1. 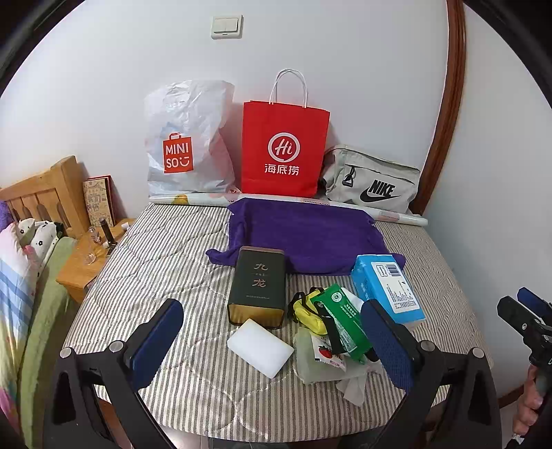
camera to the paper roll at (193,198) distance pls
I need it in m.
0.536 m.
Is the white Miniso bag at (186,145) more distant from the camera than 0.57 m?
No.
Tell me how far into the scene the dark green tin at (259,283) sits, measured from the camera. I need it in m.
0.303 m.
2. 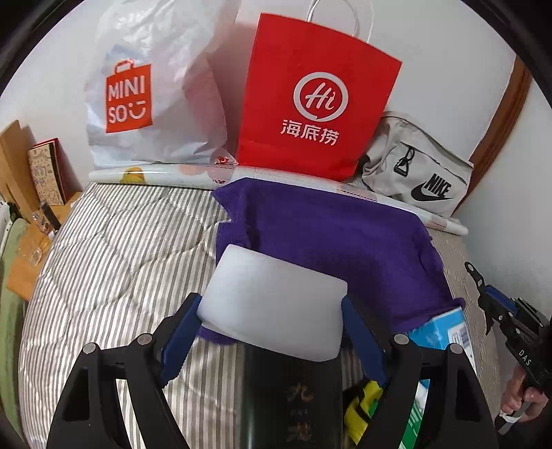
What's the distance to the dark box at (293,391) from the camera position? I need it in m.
0.123 m.
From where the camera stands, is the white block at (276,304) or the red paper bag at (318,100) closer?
The white block.
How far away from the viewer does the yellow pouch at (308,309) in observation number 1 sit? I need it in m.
0.310 m.
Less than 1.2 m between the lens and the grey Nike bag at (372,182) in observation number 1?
Yes.
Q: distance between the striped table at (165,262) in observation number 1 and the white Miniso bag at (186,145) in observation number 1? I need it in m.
0.285 m.
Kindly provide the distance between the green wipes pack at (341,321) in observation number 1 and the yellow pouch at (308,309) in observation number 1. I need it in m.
0.054 m.
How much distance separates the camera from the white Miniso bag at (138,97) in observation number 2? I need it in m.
0.185 m.
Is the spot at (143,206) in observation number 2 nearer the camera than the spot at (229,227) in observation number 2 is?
No.
